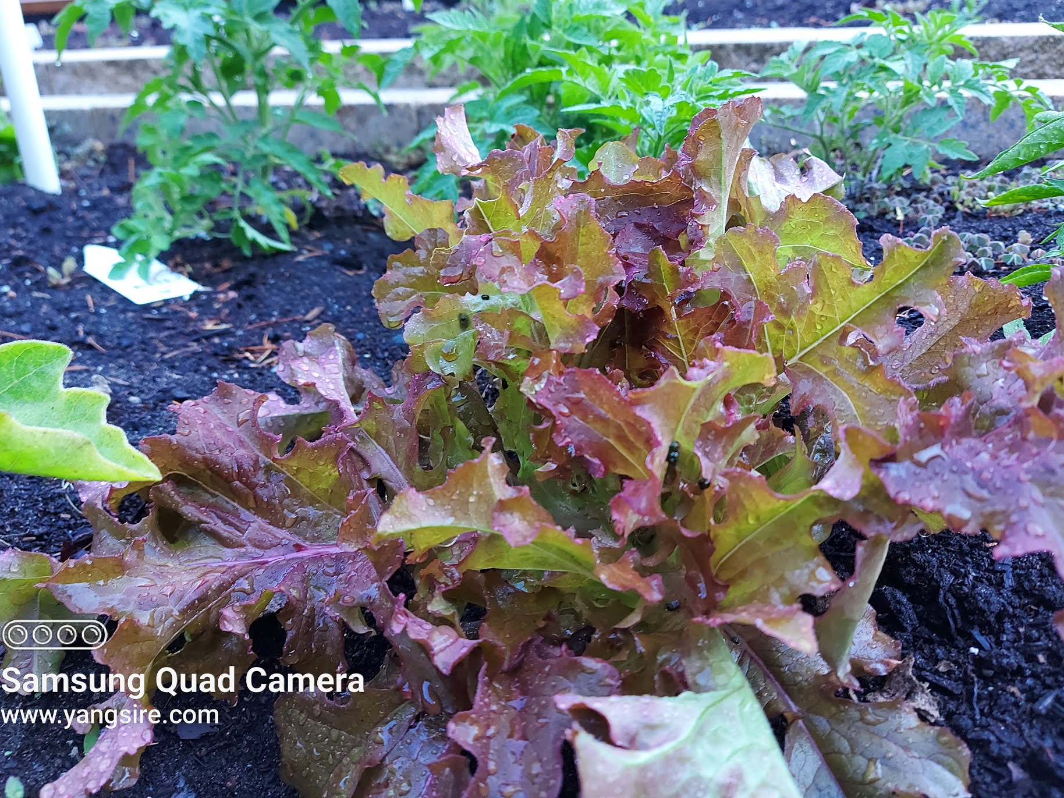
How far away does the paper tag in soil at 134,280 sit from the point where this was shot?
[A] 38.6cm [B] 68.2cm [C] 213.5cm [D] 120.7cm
[B]
